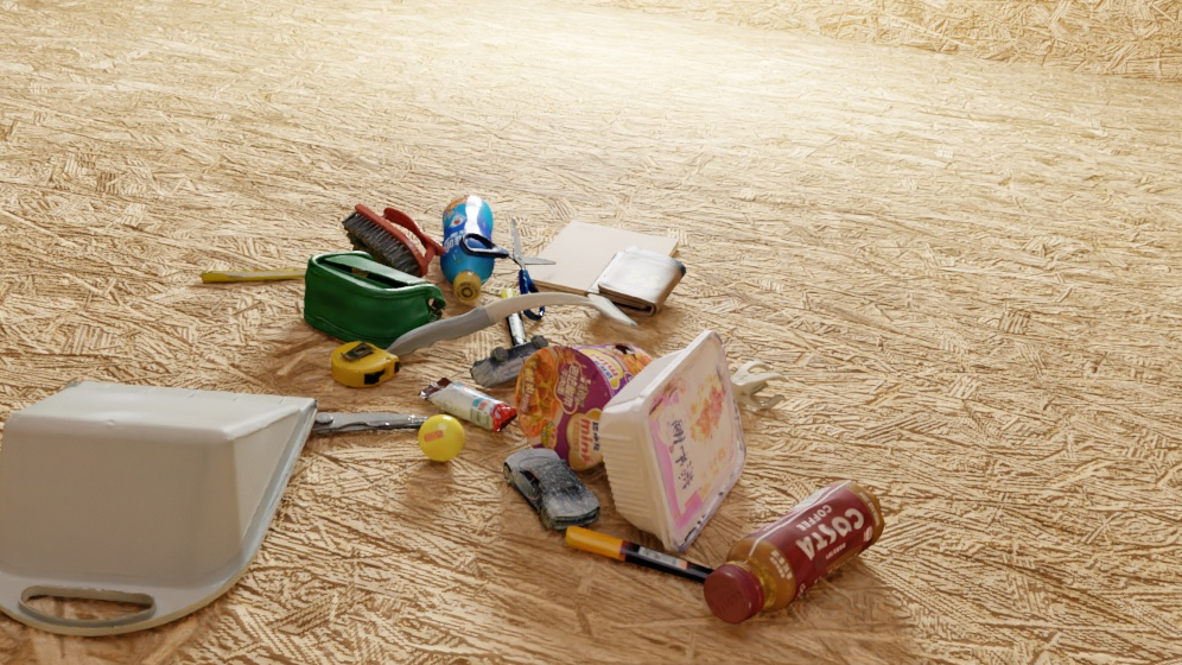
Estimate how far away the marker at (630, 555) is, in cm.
84.0
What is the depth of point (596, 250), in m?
1.352
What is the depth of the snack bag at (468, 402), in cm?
100.6
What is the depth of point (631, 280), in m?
1.238
